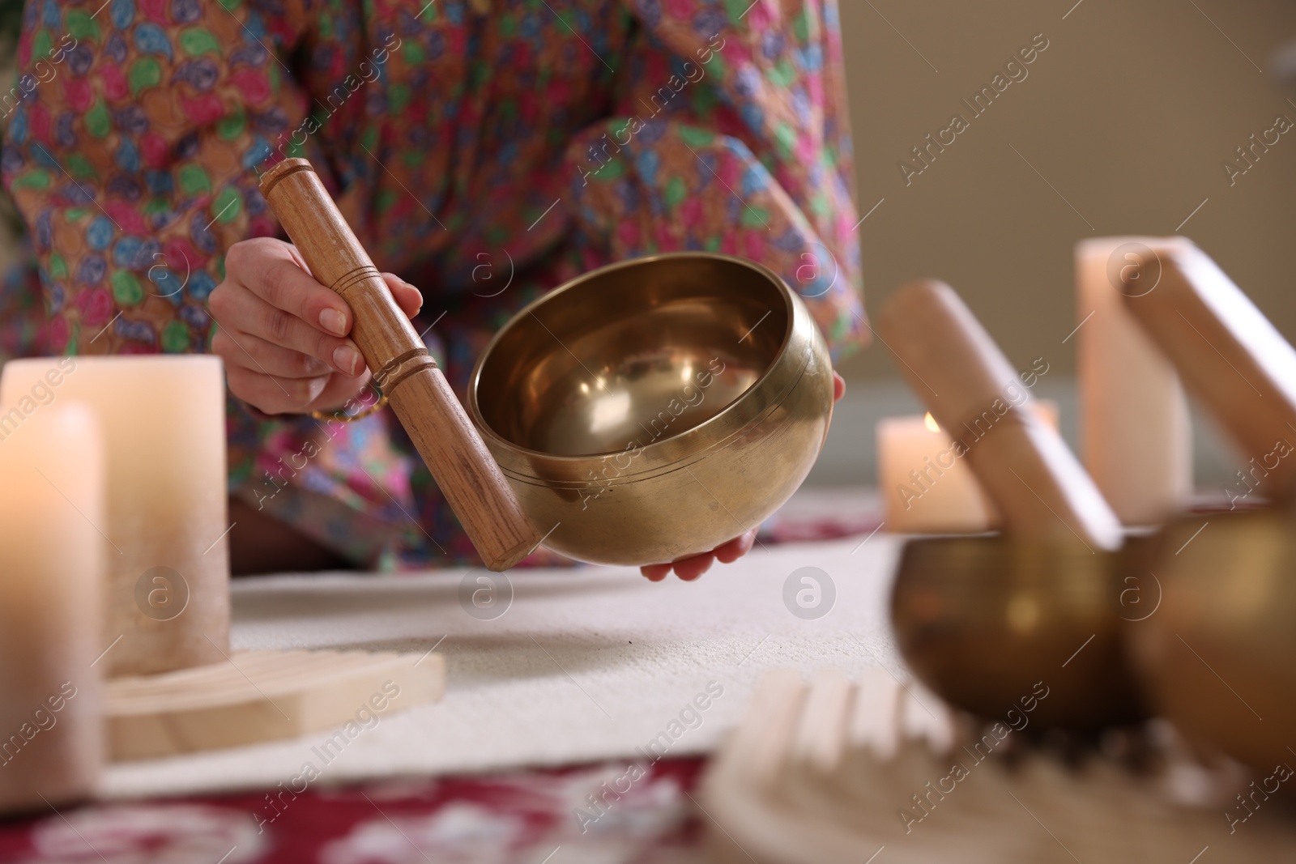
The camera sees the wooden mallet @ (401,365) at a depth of 26 inches.
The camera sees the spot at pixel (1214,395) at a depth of 21 inches.
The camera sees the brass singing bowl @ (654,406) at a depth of 32 inches.
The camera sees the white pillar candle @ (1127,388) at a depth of 43 inches.
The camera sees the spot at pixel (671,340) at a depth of 32 inches.
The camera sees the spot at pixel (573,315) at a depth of 32 inches.
